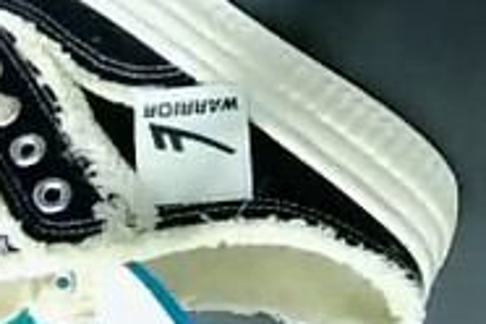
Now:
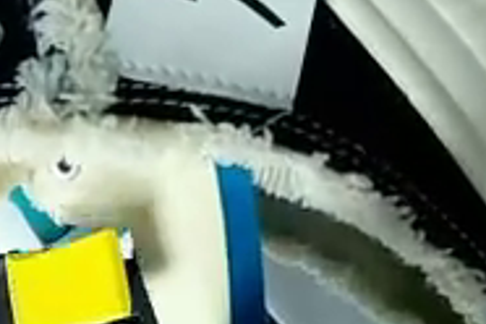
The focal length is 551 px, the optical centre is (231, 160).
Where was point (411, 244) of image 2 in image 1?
[338, 248]
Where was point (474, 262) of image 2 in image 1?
[379, 250]
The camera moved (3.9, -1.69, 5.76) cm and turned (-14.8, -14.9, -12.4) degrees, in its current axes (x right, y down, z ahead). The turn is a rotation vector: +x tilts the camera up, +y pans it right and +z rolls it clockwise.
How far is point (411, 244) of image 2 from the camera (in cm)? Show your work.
Same point in image 1: (338, 248)
Lens distortion: too large to triangulate
Depth by eye ≈ 8.9 cm
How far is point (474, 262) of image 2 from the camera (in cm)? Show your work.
Same point in image 1: (379, 250)
Lens distortion: too large to triangulate
Depth by eye ≈ 8.9 cm
